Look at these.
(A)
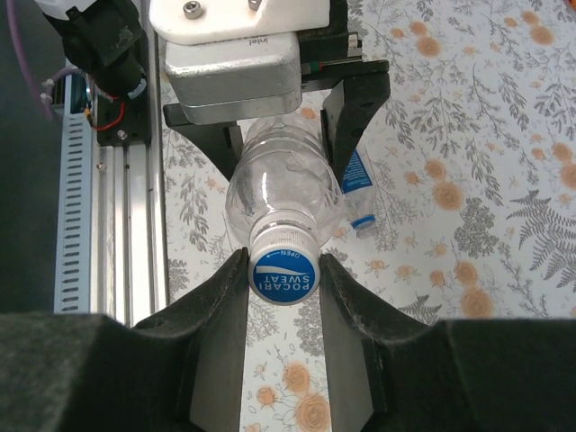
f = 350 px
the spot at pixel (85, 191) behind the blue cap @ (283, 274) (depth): 0.35 m
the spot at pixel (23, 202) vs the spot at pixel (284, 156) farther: the spot at pixel (23, 202)
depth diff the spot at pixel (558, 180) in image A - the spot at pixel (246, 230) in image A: 0.32 m
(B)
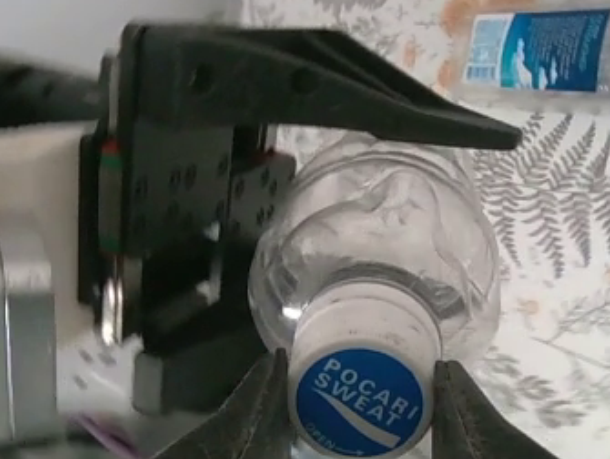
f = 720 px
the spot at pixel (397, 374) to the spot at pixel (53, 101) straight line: 0.15 m
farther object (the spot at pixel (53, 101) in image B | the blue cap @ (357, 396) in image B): the spot at pixel (53, 101) in image B
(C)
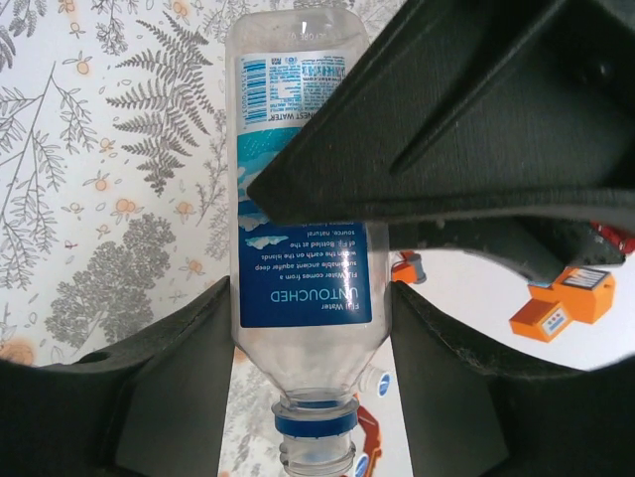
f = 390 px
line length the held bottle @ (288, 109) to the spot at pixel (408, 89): 0.05 m
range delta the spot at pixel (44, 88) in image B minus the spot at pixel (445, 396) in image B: 0.12 m
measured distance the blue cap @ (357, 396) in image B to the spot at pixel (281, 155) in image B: 0.16 m
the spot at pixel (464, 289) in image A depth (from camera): 0.44 m
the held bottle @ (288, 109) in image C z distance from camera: 0.12 m
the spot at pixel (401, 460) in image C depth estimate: 0.68 m
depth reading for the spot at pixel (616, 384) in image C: 0.04 m
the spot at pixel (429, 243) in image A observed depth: 0.46 m
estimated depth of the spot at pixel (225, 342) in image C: 0.12 m
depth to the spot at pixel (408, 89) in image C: 0.09 m
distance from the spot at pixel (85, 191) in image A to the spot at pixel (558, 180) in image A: 0.66 m
